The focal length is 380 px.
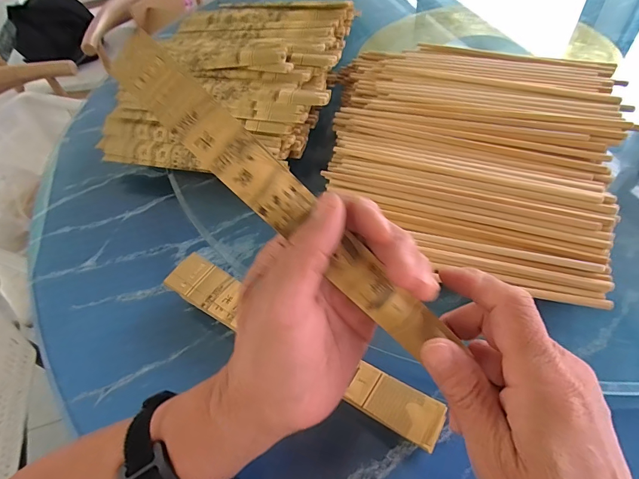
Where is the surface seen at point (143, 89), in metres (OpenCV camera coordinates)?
(-0.097, -0.083, 0.204)

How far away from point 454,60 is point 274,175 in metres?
0.433

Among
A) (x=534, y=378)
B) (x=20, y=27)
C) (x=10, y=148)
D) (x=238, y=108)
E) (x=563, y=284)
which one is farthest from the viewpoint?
(x=20, y=27)

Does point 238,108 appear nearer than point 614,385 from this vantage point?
No

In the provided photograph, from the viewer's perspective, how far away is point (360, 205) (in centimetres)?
20.1

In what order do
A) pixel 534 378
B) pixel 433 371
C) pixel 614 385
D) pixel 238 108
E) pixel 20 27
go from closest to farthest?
pixel 534 378, pixel 433 371, pixel 614 385, pixel 238 108, pixel 20 27

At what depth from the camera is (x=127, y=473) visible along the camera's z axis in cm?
21.5

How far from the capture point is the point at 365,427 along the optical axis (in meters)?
0.386

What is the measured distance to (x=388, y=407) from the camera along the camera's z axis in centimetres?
28.3

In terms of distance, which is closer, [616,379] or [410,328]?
[410,328]

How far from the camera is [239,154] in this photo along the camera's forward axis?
0.205 m

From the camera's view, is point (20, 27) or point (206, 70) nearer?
point (206, 70)

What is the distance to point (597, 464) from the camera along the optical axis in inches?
6.68

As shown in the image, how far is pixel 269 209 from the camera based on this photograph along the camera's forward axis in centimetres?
21.0

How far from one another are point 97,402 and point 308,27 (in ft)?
1.811

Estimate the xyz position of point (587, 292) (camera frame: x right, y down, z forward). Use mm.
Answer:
(224, 44, 324)

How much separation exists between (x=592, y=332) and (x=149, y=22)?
1.253m

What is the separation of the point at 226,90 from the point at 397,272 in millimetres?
393

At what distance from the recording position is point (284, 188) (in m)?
0.208

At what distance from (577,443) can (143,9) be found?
4.268 feet

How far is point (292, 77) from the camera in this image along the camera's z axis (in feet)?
1.594

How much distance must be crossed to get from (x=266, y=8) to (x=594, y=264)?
1.957ft

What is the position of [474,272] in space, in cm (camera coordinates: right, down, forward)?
(8.8, 1.9, 21.6)
